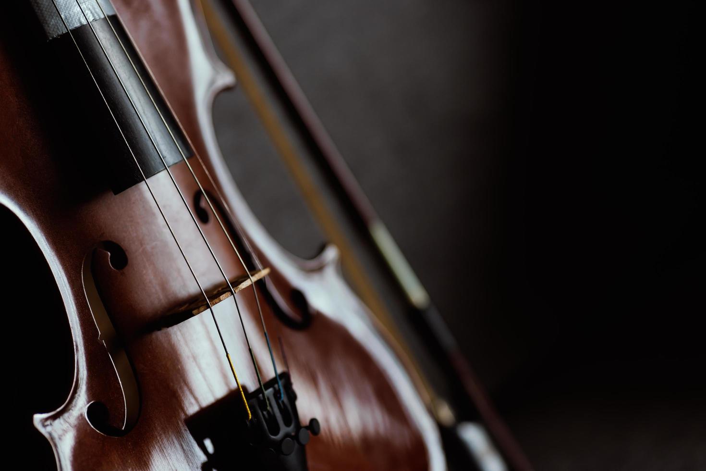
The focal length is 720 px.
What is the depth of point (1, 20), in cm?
23.9
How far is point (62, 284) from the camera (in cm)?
23.2
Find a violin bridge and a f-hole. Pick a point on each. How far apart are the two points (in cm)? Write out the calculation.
Violin bridge: at (212, 300), depth ≈ 24.2 cm
F-hole: at (111, 347), depth ≈ 23.5 cm
Gap in the image plane ≈ 3.5 cm
Depth gap = 24.2 - 23.5 = 0.7 cm
Distance = √(gap in the image plane² + depth gap²) = √(3.5² + 0.7²) = 3.6 cm
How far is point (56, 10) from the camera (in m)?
0.236
